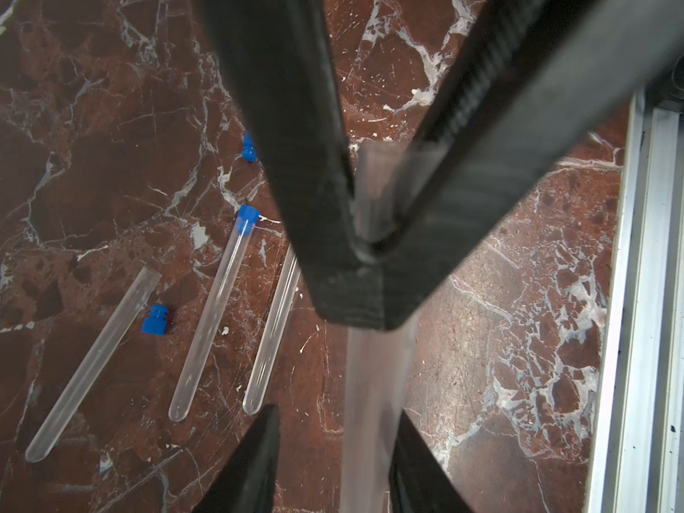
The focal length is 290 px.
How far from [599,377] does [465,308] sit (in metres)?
0.11

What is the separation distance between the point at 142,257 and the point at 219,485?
0.747ft

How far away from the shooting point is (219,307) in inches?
8.95

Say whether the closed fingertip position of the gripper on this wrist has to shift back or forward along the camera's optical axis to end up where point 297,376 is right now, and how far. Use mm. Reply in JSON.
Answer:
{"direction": "forward", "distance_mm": 128}

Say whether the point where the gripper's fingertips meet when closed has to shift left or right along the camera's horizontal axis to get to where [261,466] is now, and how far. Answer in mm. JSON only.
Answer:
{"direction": "left", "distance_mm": 18}

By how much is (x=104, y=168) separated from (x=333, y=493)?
313 millimetres

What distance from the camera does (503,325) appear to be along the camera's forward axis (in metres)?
0.23

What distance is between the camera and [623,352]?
23.2cm

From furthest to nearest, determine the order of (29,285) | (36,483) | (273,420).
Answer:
(29,285)
(36,483)
(273,420)

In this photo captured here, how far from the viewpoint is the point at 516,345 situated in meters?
0.23

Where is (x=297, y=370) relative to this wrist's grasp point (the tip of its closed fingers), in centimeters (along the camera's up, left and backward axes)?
(-3.3, 3.2, -12.8)

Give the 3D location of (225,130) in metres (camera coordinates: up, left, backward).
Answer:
(0.107, 0.105, -0.257)

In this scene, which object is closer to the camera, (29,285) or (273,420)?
(273,420)

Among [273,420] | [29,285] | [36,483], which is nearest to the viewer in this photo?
[273,420]

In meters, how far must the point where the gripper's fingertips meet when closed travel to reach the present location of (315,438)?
0.14

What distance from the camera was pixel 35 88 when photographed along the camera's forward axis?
0.852 feet

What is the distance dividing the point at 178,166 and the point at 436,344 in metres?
0.26

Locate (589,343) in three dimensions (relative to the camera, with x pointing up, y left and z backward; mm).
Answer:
(-64, -194, -232)

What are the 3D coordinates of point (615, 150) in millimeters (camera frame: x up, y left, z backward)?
(87, -240, -260)

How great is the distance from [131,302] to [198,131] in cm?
14.8

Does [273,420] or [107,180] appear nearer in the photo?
[273,420]

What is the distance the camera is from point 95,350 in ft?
0.71

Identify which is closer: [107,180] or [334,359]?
[334,359]

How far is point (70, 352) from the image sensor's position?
222 mm

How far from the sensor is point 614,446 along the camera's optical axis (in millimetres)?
221

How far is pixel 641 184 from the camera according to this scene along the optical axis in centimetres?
25.5

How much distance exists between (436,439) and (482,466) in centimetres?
3.6
